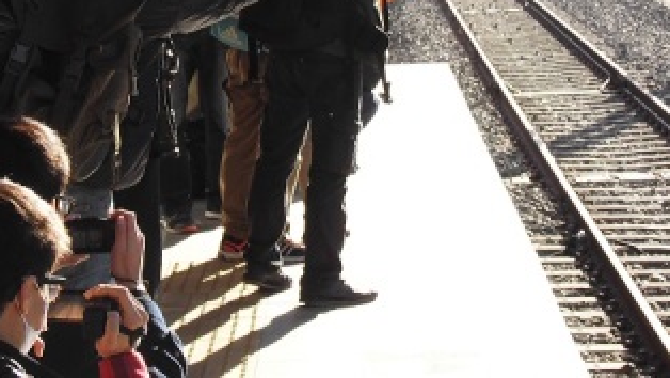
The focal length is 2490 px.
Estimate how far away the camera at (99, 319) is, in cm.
372.0
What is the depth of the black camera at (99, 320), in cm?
372.0
